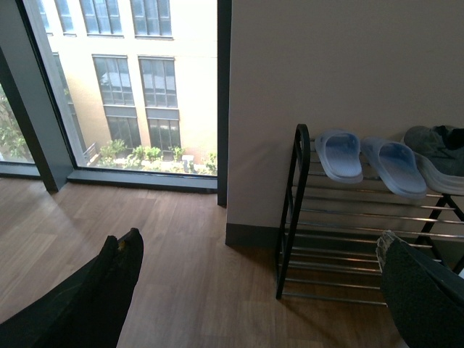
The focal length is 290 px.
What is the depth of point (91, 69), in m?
1.164
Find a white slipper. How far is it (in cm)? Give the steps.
Position in the image: (337, 145)
Opposite edges: (319, 158), (358, 154)
Apparent size = √((358 - 319)² + (158 - 154)²) = 39 px
True size ≈ 9.2 cm
Depth = focal length × true size / apparent size = 290 × 9.2 / 39 = 68.4 cm
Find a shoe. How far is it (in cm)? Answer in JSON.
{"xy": [437, 146], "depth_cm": 64.3}
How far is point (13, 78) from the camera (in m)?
1.086
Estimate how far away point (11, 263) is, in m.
1.032
